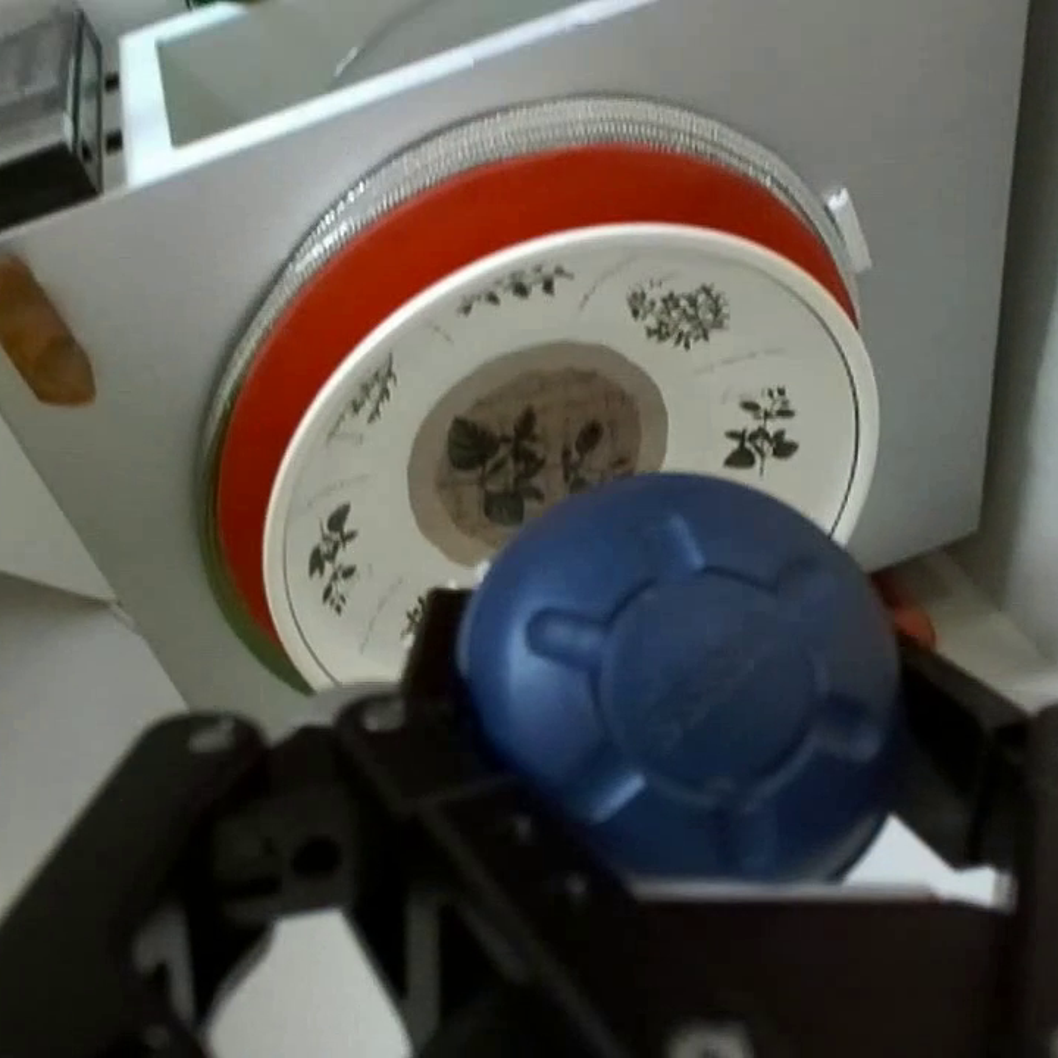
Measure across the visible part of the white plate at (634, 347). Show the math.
Physical span: about 31.3 cm
Opposite edges: (268, 516), (859, 339)
Span in the image = sqrt((859 - 268)^2 + (516 - 339)^2) = 617 px
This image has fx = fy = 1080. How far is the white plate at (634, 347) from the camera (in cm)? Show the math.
Depth = focal length * physical span / span in the image = 1080 * 31.3 / 617 = 54.8 cm
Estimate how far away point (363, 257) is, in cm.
50.4
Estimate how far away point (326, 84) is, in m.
0.697
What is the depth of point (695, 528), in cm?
13.5
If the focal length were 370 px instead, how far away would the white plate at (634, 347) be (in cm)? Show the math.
Depth = focal length * physical span / span in the image = 370 * 31.3 / 617 = 18.8 cm
